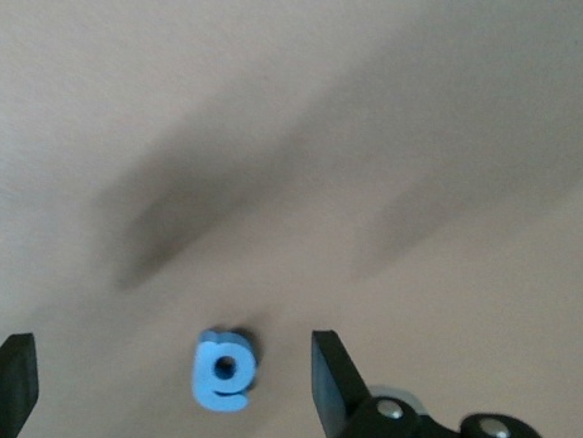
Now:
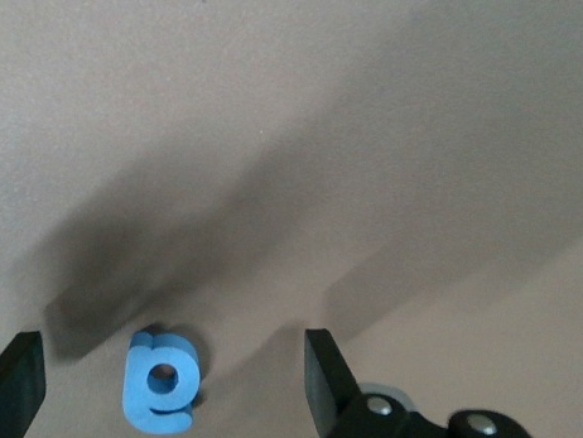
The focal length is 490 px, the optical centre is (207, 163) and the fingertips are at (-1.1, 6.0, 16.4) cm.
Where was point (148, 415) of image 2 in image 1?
[213, 397]
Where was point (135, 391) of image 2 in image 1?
[203, 378]
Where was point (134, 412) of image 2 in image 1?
[202, 394]
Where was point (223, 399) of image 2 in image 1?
[279, 373]
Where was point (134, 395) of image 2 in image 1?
[202, 381]
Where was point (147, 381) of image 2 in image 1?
[212, 370]
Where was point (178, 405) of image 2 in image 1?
[237, 388]
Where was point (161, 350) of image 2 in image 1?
[223, 345]
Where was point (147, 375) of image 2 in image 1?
[212, 365]
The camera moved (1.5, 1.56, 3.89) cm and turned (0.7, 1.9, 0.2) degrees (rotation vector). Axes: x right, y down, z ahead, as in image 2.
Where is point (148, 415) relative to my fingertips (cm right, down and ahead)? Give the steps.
In image 1: (213, 397)
Lens distortion: small
Without the rotation = (213, 397) rotated by (-0.7, -1.9, -0.2) degrees = (198, 404)
Parallax in x = 198 − 148 = 50 px
Pixels from centre = 198 − 207 = -9 px
Depth = (focal length × move right − pixels from centre × move ahead) / parallax = (490 × 1.5 − (-9) × 3.89) / 50 = (735 − (-35.01)) / 50 = 770.01 / 50 = 15.4 cm
Right of the camera = (x − centre x) × depth / focal length = (148 − 207) × 15.4 / 490 = -1.9 cm
Down from the camera = (y − centre y) × depth / focal length = (415 − 163) × 15.4 / 490 = 7.9 cm
Offset = (right, down, depth) − fingertips = (-1.9, 7.9, 15.4) − (-1.1, 6.0, 16.4) = (-0.8, 1.9, -1.0) cm
Between the fingers? no
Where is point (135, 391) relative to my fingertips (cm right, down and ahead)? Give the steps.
In image 1: (203, 378)
Lens distortion: small
Without the rotation = (203, 378) rotated by (-0.7, -1.9, -0.2) degrees = (187, 385)
Parallax in x = 187 − 135 = 52 px
Pixels from centre = 187 − 207 = -20 px
Depth = (focal length × move right − pixels from centre × move ahead) / parallax = (490 × 1.5 − (-20) × 3.89) / 52 = (735 − (-77.8)) / 52 = 812.8 / 52 = 15.6 cm
Right of the camera = (x − centre x) × depth / focal length = (135 − 207) × 15.6 / 490 = -2.3 cm
Down from the camera = (y − centre y) × depth / focal length = (391 − 163) × 15.6 / 490 = 7.3 cm
Offset = (right, down, depth) − fingertips = (-2.3, 7.3, 15.6) − (-1.1, 6.0, 16.4) = (-1.2, 1.3, -0.8) cm
Between the fingers? maybe
